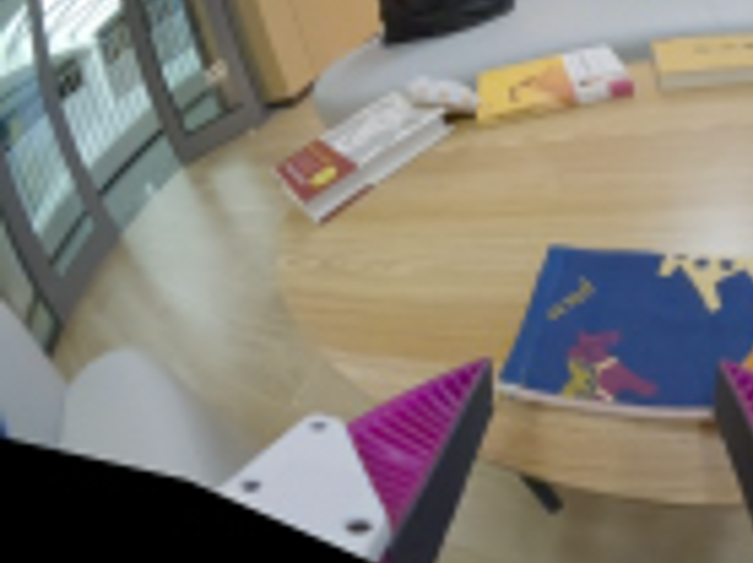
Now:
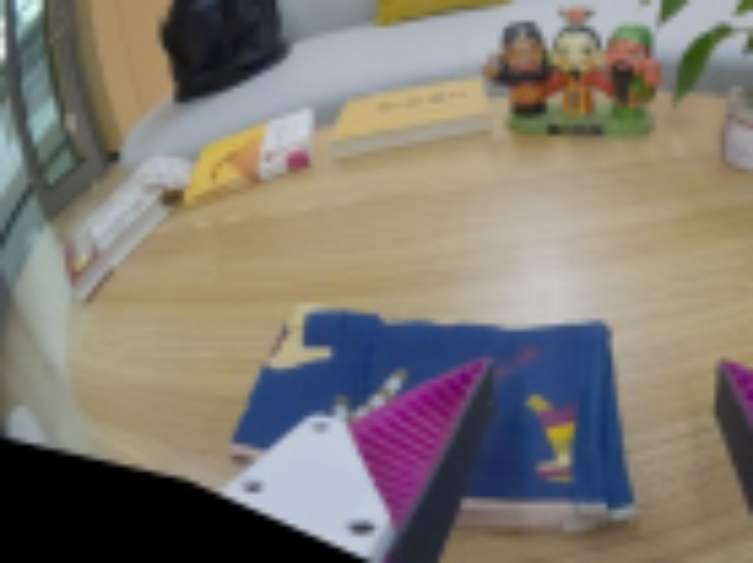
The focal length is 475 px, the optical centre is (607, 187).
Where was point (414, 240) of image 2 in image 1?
out of view
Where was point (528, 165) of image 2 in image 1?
out of view
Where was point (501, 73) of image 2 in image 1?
out of view
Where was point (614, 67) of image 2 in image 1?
out of view
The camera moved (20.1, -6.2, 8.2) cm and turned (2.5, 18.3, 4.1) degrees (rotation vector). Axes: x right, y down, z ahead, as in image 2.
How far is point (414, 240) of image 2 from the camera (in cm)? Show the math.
In image 1: out of view, so can't triangulate
Depth: about 39.7 cm
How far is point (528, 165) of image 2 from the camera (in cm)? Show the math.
In image 1: out of view, so can't triangulate
Depth: about 50.2 cm
